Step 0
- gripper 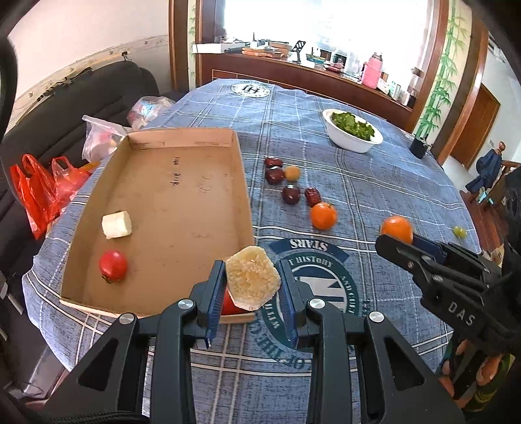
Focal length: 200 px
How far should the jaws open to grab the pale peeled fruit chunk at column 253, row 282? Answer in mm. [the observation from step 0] 27
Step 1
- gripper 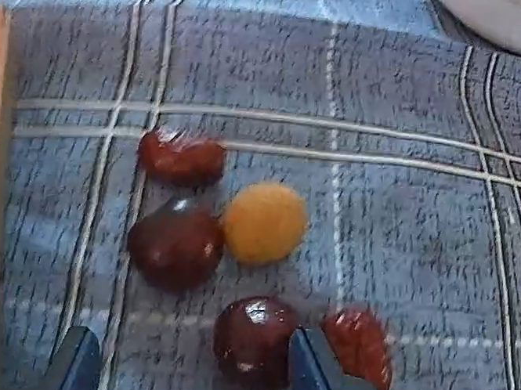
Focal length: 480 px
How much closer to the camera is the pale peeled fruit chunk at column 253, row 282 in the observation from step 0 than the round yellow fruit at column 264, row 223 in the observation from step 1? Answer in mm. 46
